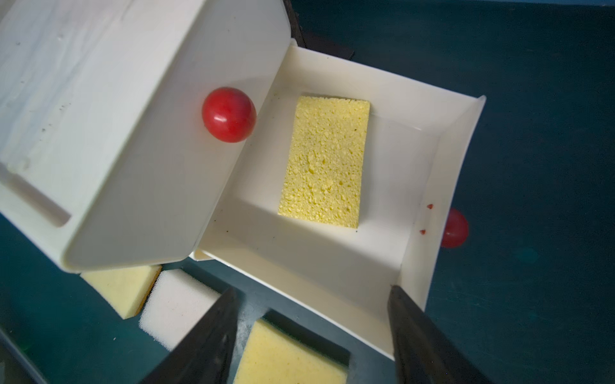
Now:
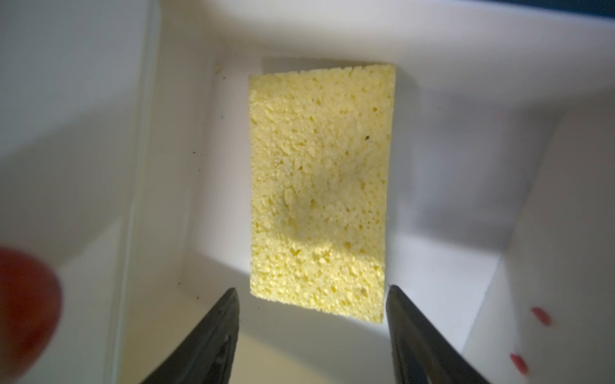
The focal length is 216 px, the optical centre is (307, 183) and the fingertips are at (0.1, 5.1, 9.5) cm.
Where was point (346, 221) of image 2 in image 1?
[341, 170]
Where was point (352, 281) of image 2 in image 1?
[342, 203]
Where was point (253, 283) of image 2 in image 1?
[281, 206]
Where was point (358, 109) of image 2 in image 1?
[352, 117]
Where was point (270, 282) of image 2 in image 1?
[292, 205]
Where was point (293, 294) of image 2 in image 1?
[305, 212]
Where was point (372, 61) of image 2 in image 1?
[359, 99]
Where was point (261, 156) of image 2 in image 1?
[298, 134]
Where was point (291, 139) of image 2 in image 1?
[316, 127]
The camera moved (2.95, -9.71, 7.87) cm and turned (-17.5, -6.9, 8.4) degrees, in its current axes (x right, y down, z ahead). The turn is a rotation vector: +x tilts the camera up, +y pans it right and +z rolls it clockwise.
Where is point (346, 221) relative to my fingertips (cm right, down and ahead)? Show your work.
Same point in image 1: (341, 170)
Lens distortion: small
Without the rotation = (341, 170) rotated by (17.5, 6.9, -8.4) degrees = (364, 92)
Parallax in y = 92 - 221 = -129 px
Pixels from centre = 92 - 183 = -91 px
Depth = (focal length * move down - pixels from centre * move ahead) / parallax = (216 * (-9.71) - (-91) * 7.87) / (-129) = (-2097.36 - (-716.17)) / (-129) = -1381.19 / (-129) = 10.7 cm
Right of the camera = (x - centre x) * depth / focal length = (346 - 307) * 10.7 / 216 = 1.9 cm
Down from the camera = (y - centre y) * depth / focal length = (221 - 183) * 10.7 / 216 = 1.9 cm
Offset = (right, down, depth) - fingertips = (1.9, 1.9, 10.7) - (0.1, 5.1, 9.5) = (1.8, -3.2, 1.2) cm
Is that point where the fingertips would close? no
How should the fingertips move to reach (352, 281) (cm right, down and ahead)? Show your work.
Same point in image 1: (342, 203)
Lens distortion: small
Without the rotation = (342, 203) rotated by (17.5, 6.9, -8.4) degrees = (368, 128)
Parallax in y = 128 - 281 = -153 px
Pixels from centre = 128 - 183 = -55 px
Depth = (focal length * move down - pixels from centre * move ahead) / parallax = (216 * (-9.71) - (-55) * 7.87) / (-153) = (-2097.36 - (-432.85)) / (-153) = -1664.51 / (-153) = 10.9 cm
Right of the camera ≈ 2.3 cm
Down from the camera ≈ 4.6 cm
Offset = (right, down, depth) - fingertips = (2.3, 4.6, 10.9) - (0.1, 5.1, 9.5) = (2.2, -0.5, 1.4) cm
Is that point where the fingertips would close? maybe
